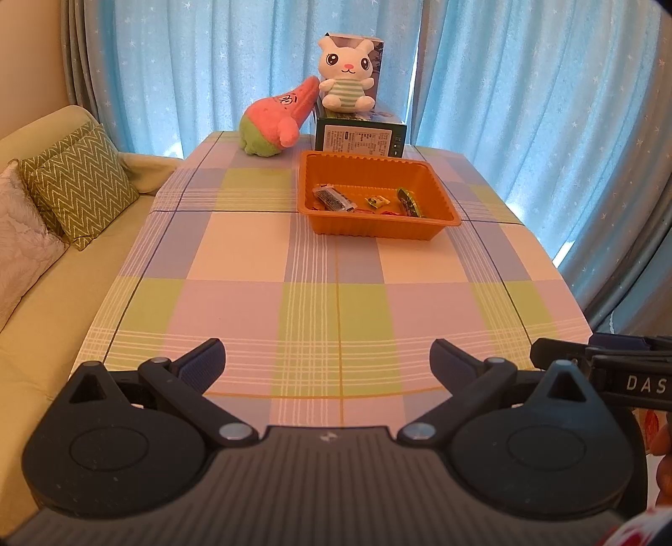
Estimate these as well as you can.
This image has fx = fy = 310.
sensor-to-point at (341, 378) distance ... 13.5 inches.
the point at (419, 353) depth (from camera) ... 14.7 inches.
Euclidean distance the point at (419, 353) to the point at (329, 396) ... 5.0 inches.
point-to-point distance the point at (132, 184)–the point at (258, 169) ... 32.4 inches.
